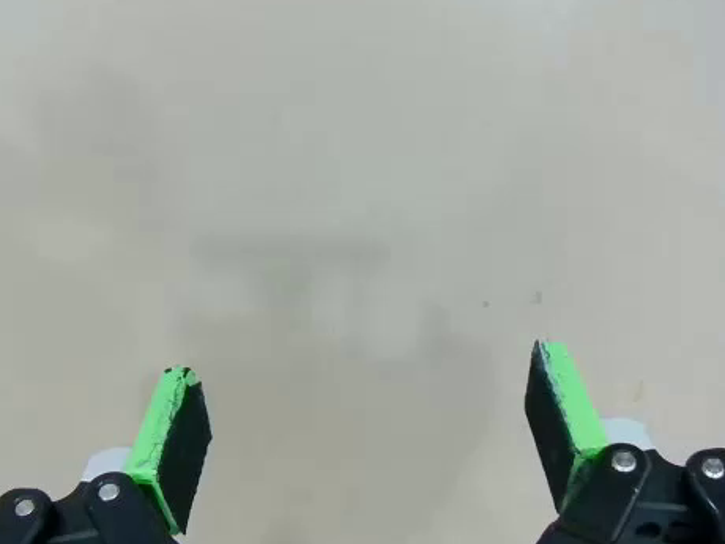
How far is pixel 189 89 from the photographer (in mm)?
266

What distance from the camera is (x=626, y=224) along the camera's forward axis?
319 mm

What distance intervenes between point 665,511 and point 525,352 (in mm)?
211

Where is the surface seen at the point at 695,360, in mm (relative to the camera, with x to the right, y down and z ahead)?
(218, 59, 325)

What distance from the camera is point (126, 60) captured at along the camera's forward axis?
0.259 meters

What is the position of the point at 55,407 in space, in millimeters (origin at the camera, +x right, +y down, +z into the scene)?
(-145, 67, 239)

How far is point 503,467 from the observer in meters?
0.288

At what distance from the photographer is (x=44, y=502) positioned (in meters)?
0.084

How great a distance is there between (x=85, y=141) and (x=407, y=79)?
0.171 m

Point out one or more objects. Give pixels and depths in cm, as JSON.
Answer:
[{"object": "table", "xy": [316, 90], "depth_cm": 28.1}]

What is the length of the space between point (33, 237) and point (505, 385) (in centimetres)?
25.1

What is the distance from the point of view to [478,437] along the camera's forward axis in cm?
28.6

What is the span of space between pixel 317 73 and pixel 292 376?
6.06 inches

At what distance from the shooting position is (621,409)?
308 mm

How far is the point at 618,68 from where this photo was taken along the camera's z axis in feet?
1.080
